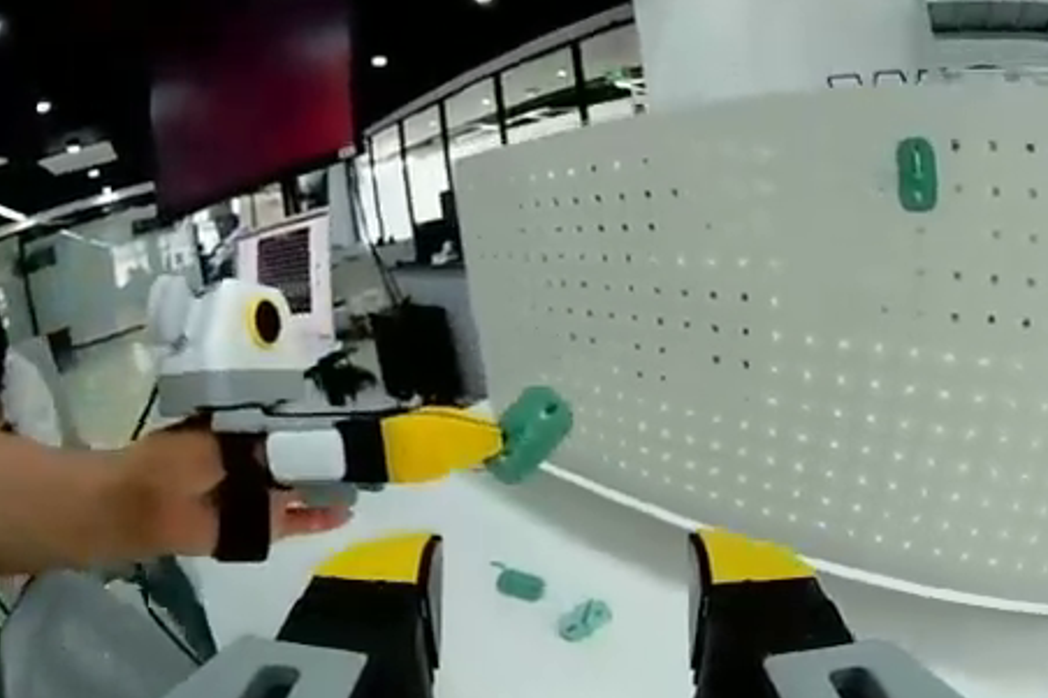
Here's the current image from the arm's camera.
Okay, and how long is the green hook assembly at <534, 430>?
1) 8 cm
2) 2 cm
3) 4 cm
3
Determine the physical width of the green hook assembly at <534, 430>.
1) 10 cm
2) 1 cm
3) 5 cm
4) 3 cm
4
